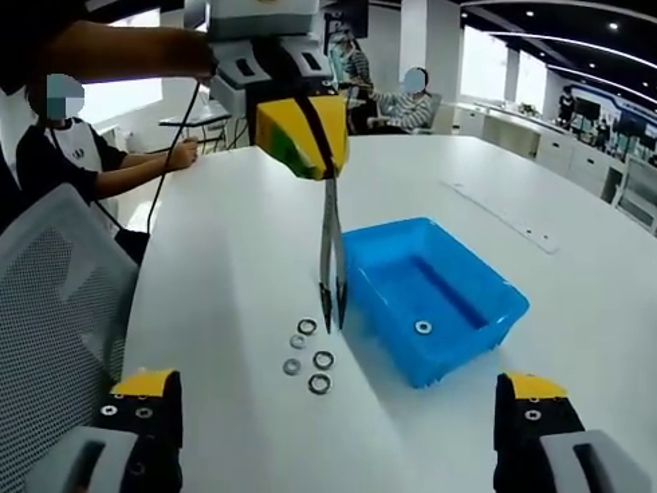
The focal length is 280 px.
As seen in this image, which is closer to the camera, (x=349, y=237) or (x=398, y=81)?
(x=349, y=237)

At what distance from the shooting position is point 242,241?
0.374 meters

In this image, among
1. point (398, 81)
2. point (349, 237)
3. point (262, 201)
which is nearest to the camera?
point (349, 237)

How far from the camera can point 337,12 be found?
4.921ft

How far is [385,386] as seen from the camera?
0.200 meters

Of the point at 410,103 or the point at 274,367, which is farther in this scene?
the point at 410,103

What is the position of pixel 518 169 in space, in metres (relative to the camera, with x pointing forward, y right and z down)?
(0.720, 0.591, -0.245)

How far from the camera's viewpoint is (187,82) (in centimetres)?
333.1

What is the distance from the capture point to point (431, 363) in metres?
0.166

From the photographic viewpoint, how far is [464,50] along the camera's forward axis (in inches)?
147.88

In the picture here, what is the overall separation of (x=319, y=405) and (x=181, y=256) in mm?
267

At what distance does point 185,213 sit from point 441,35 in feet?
15.257

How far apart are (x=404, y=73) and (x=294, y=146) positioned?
15.427 ft

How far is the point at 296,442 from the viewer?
0.531ft

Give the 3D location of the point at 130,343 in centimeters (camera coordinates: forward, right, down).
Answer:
(22.1, -19.9, 9.6)

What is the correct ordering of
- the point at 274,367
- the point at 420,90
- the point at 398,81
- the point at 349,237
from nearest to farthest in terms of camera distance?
the point at 274,367
the point at 349,237
the point at 420,90
the point at 398,81

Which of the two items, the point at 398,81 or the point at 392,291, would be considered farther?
the point at 398,81

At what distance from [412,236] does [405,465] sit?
24.6 centimetres

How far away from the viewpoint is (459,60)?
355.1 cm

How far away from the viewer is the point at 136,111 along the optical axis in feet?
10.587

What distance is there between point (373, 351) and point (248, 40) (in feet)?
0.863

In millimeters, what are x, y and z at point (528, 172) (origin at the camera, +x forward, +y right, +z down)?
(714, 633, -240)
